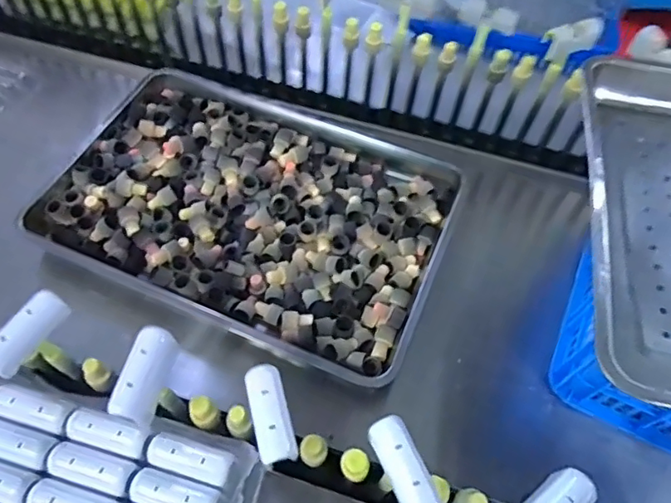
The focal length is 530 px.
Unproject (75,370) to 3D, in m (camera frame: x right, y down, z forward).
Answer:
(-0.257, 0.118, 0.520)

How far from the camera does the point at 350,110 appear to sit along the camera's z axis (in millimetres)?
937

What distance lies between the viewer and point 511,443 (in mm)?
786

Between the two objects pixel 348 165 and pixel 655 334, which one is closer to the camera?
pixel 655 334

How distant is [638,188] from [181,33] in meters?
0.76

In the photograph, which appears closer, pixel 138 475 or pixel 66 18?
pixel 138 475

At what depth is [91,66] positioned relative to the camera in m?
0.98

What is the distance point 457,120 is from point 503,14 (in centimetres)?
19.8

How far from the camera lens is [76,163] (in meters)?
0.81

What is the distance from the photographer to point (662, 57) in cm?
67.7

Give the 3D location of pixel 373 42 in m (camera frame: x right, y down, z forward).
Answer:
(0.058, -0.321, 0.810)

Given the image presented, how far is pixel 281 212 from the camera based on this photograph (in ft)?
2.65

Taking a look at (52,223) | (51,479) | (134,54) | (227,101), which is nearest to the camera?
(51,479)

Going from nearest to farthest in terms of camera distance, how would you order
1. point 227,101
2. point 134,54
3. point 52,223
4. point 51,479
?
point 51,479
point 52,223
point 227,101
point 134,54

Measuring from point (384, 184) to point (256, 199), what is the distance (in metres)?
0.21

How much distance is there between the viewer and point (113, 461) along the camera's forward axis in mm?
466

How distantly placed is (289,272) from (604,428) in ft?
1.62

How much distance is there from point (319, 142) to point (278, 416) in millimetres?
568

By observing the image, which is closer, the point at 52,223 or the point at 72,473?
the point at 72,473

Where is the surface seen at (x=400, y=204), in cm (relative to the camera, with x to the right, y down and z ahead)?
(10.0, -7.2, 81.1)

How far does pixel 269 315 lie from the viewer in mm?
720

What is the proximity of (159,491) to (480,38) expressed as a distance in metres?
0.69

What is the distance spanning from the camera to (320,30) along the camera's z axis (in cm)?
82.8
